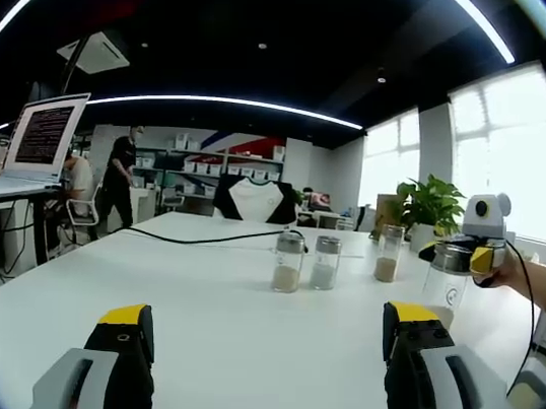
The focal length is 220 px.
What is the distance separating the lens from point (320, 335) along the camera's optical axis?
21.2 cm

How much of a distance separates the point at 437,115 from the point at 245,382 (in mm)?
3336

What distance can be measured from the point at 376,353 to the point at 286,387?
0.11m

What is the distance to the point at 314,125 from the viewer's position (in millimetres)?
4733

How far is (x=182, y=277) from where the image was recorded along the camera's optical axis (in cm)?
31.8

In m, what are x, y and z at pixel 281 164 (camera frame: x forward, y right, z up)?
(5.092, 0.208, 0.953)

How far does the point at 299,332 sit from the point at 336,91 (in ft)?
11.60

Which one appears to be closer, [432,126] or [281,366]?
[281,366]

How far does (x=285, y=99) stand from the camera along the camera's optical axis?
3.56m

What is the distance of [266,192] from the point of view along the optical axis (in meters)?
1.25

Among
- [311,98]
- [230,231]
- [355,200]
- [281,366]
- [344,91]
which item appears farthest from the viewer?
[355,200]

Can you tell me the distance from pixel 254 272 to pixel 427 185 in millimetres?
914

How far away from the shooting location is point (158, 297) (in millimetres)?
237

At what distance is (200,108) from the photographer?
4322 mm

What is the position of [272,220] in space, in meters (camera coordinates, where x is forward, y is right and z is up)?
(1.204, -0.003, -0.091)

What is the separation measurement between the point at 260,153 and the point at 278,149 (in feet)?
1.50

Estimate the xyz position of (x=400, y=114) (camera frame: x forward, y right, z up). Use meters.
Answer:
(2.928, 2.155, 1.550)

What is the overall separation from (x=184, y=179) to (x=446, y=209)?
5008mm

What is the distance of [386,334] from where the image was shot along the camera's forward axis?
78mm

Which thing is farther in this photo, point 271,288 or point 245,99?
point 245,99

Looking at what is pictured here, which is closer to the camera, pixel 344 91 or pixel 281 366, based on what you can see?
pixel 281 366

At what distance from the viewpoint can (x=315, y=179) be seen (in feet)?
17.36

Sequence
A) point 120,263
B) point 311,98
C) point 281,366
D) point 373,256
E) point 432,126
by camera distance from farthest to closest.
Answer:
point 311,98 → point 432,126 → point 373,256 → point 120,263 → point 281,366
